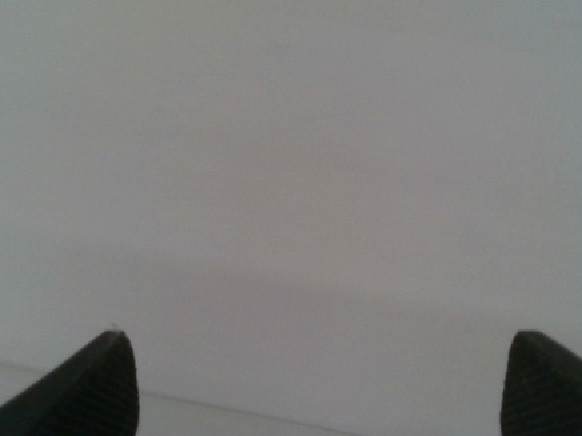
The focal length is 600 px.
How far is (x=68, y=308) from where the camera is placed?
24.93 inches

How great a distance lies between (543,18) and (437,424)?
0.404 meters

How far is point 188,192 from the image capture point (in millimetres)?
561

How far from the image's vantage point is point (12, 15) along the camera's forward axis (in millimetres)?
516

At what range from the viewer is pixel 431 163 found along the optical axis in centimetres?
52.3

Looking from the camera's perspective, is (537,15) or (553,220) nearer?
(537,15)

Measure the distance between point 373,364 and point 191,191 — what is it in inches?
9.89

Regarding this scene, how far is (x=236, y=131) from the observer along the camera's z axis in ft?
1.746

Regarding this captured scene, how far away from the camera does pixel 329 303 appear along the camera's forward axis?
0.590m

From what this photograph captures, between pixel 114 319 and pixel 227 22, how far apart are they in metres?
0.327

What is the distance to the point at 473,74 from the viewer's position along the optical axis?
1.609 ft

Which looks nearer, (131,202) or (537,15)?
(537,15)

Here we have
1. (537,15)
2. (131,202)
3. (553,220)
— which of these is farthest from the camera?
(131,202)

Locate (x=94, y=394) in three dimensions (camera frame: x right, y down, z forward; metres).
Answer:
(-0.031, 0.028, 0.095)

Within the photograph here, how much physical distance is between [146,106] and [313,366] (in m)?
0.306

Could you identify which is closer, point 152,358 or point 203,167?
point 203,167

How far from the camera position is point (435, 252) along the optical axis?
55.4 cm

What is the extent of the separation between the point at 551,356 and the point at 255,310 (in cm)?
51.2

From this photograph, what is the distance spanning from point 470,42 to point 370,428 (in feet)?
1.321

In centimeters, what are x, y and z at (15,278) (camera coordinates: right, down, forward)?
(-28.4, 6.2, 62.6)

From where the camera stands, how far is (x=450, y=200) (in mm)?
533

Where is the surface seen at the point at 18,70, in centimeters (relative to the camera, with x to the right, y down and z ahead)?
(-24.0, -13.1, 53.4)

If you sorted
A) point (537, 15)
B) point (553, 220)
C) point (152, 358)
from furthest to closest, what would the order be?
point (152, 358) → point (553, 220) → point (537, 15)
